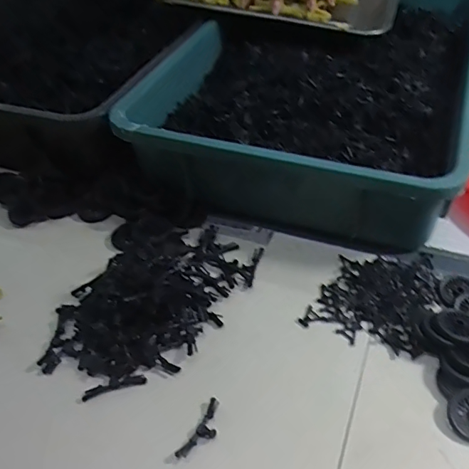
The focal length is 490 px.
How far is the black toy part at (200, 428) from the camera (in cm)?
36.1
